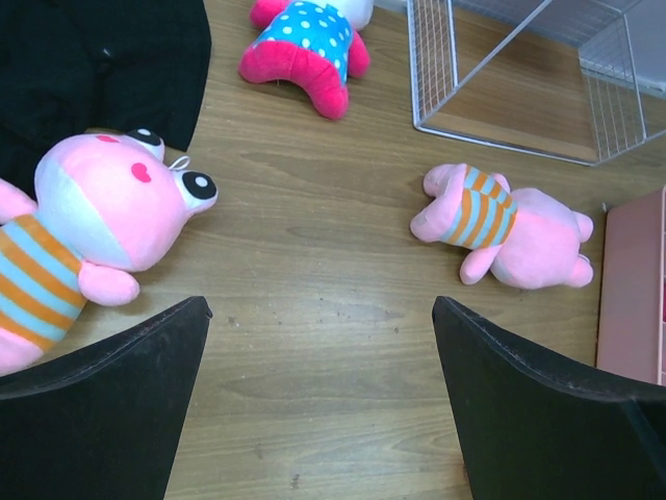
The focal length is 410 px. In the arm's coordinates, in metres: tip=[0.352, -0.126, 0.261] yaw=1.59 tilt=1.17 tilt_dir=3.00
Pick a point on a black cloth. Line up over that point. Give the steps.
Black cloth: at (94, 63)
Where the gripper would land: (233, 340)
Offset right in the picture ≈ -0.140 m
Offset up in the picture ≈ 0.239 m
Picture right, in the arm's axes = (cos(yaw), sin(yaw)) = (cos(1.59), sin(1.59)) = (-0.019, 1.000)
Picture up, in the arm's axes = (-sin(yaw), cos(yaw)) = (-1.000, -0.019)
Move = offset right × picture right + offset up × picture up = -0.140 × (-0.019, 1.000) + 0.239 × (-1.000, -0.019) = (-0.236, -0.145) m
Target = tip + move = (0.352, -0.126) + (-0.236, -0.145) = (0.116, -0.271) m
Distance to move = √((-0.236)² + (-0.145)²) = 0.277 m
Lined up to begin with (within 0.02 m)? 0.277 ≥ 0.02, so no
